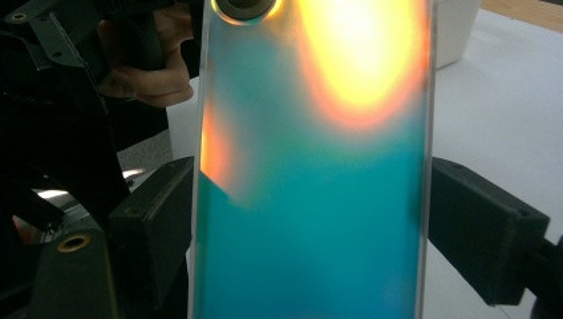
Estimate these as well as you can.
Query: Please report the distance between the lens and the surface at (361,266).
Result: Roughly 7.7 centimetres.
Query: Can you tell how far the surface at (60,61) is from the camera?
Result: Roughly 12.7 centimetres from the viewpoint.
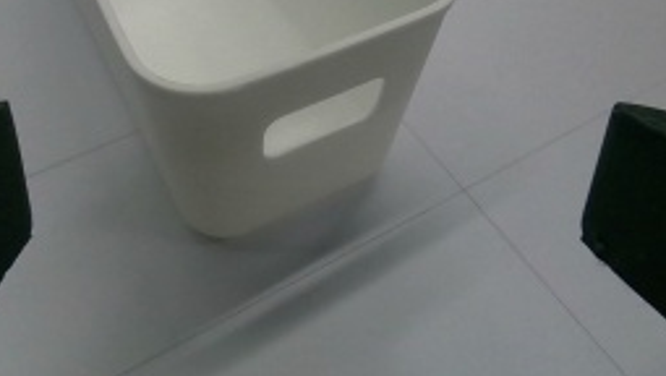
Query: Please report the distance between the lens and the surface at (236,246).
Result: Roughly 21.3 centimetres.
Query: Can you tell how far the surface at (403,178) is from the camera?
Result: Roughly 23.6 centimetres from the viewpoint.
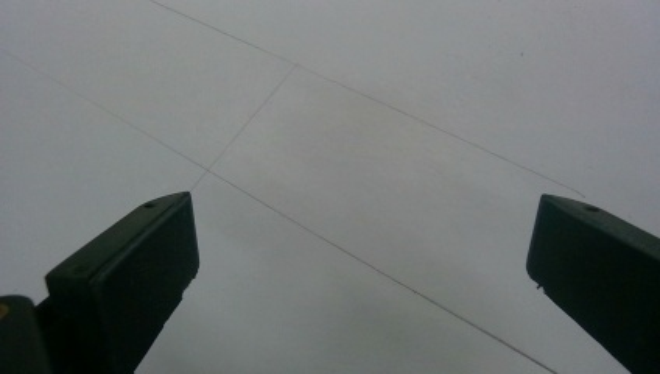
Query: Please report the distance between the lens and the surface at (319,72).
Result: Roughly 22.5 centimetres.
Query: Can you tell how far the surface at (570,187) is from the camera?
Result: Roughly 18.6 centimetres from the viewpoint.
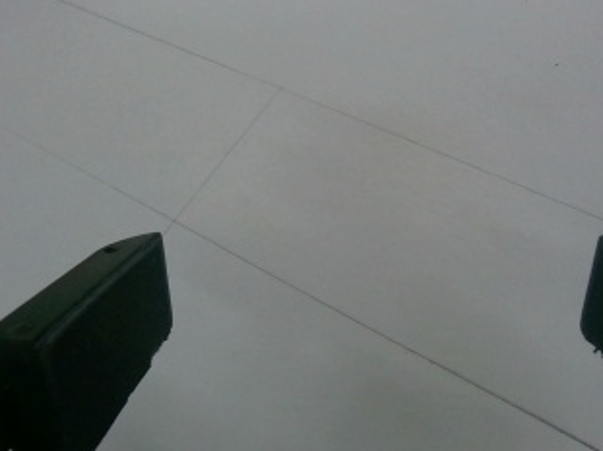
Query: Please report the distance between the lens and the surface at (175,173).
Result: Roughly 21.6 centimetres.
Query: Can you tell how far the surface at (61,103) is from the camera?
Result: Roughly 24.6 centimetres from the viewpoint.
